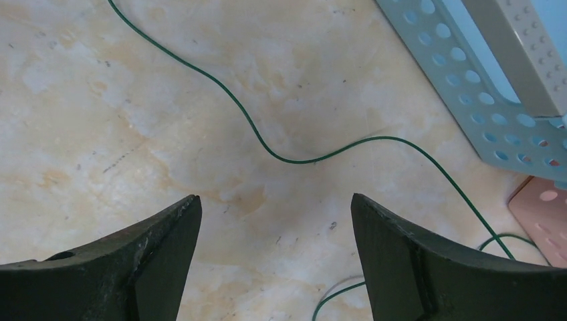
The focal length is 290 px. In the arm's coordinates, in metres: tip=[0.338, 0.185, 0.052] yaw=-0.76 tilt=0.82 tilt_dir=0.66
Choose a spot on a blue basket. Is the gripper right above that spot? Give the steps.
Blue basket: pixel (518, 143)
Going straight down, the gripper lands at: (267, 191)
Gap right in the image ≈ 0.130 m
Gap up in the image ≈ 0.031 m
Image right, in the arm's axes = (cos(yaw), sin(yaw)) = (cos(-0.76), sin(-0.76)) = (0.725, -0.689)
Image up, in the arm's axes = (-sin(yaw), cos(yaw)) = (0.689, 0.725)
Move = gap right × image right + gap up × image up = 0.130 × (0.725, -0.689) + 0.031 × (0.689, 0.725) = (0.116, -0.067) m
Goal = tip + move = (0.338, 0.185) + (0.116, -0.067) = (0.454, 0.118) m
Distance to move = √(0.116² + (-0.067)²) = 0.134 m
Lined up (within 0.02 m)? 0.134 ≥ 0.02, so no
